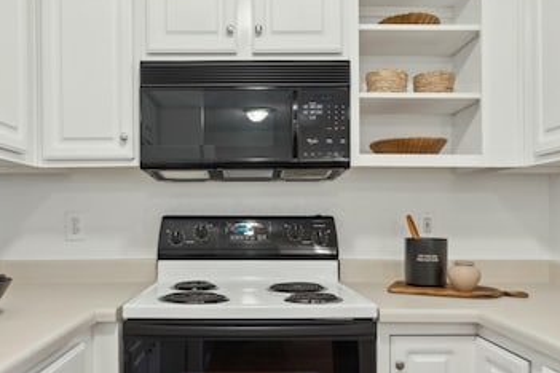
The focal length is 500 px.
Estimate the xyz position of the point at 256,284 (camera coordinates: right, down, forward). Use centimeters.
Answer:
(-10, 41, 205)

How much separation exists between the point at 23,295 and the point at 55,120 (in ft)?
2.17

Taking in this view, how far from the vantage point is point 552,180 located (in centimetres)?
231

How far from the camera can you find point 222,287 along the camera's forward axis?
1.97 m

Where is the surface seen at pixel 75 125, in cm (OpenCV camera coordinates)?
(-77, -23, 185)

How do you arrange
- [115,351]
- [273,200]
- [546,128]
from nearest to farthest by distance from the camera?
[115,351], [546,128], [273,200]

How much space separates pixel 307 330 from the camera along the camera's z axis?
1.54m

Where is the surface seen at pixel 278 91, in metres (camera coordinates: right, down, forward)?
(-0.01, -0.35, 1.87)

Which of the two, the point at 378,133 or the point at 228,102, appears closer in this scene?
the point at 228,102

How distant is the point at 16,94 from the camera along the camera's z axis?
5.47 feet

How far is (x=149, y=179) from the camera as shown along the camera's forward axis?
2.20m

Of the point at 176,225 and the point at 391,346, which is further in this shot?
the point at 176,225

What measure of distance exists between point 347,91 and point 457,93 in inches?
19.6

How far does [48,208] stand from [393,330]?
1.55 meters

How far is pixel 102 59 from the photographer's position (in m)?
1.86

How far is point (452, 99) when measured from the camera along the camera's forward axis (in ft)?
6.67

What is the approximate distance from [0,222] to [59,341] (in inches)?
46.6

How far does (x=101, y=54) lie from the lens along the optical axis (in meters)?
1.86

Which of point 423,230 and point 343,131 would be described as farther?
point 423,230

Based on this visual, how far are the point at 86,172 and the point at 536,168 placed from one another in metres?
1.85

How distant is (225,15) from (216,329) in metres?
1.15

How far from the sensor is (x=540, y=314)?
1507 millimetres

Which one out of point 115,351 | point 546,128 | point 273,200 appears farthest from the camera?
point 273,200
